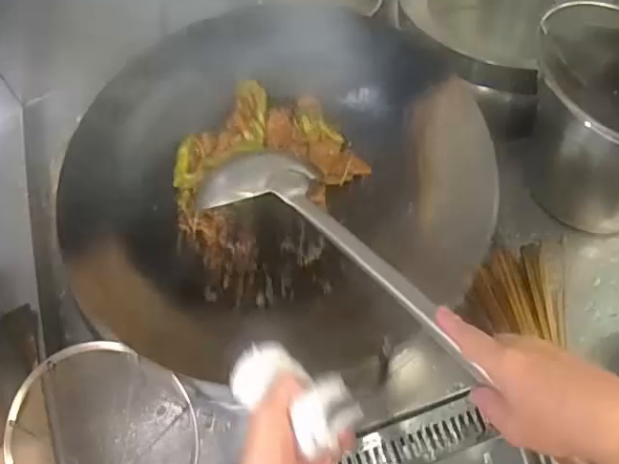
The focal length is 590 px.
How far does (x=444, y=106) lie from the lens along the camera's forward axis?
2.005ft

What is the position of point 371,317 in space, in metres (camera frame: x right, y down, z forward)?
(0.073, 0.100, 0.687)

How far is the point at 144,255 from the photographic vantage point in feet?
2.003

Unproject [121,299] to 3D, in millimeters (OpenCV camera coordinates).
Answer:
(-189, 64, 570)

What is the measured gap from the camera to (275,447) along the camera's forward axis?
40.9 cm

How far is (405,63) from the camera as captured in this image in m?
0.678

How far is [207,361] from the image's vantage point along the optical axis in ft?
1.885

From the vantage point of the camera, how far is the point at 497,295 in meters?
0.652

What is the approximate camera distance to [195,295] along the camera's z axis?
0.614m

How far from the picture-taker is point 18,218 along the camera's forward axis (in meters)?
0.838

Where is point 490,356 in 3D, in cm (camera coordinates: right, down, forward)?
(11.7, 7.7, 36.0)

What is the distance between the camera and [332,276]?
2.253 ft
